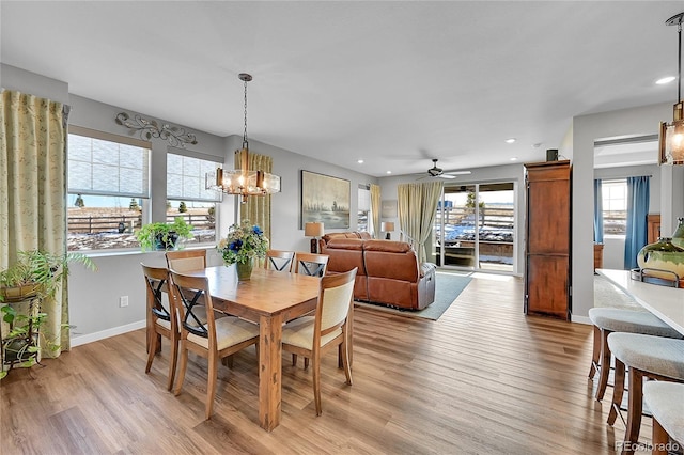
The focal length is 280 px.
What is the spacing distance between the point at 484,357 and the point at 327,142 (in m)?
3.87

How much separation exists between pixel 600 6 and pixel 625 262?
7.52m

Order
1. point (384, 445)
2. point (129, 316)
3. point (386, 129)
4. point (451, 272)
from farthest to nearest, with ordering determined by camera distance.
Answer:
point (451, 272) > point (386, 129) > point (129, 316) > point (384, 445)

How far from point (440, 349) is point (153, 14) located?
3.62 metres

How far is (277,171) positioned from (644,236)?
8303 mm

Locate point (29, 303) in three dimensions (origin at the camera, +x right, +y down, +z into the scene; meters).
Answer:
(-2.77, 0.68, 2.52)

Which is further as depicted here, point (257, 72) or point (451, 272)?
point (451, 272)

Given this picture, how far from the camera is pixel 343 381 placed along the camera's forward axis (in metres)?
2.33

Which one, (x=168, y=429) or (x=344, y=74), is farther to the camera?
(x=344, y=74)

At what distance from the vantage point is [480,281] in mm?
6203

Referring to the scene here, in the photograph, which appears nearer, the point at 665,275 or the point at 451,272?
the point at 665,275

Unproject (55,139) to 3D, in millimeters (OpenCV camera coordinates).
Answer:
(-2769, -851, 2740)

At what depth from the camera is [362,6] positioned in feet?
5.76

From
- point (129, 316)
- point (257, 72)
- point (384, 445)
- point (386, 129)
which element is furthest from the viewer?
point (386, 129)

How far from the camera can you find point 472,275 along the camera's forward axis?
6.98m

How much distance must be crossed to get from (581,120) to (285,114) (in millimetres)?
3765

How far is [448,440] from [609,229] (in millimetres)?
8159

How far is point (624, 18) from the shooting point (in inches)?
73.0

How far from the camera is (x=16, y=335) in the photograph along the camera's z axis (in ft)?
7.93

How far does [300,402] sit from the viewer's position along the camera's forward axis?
207cm

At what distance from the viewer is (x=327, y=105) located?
3.32 metres

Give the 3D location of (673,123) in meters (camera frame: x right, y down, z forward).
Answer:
(2.06, -0.65, 1.76)

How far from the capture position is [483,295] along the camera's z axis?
504cm
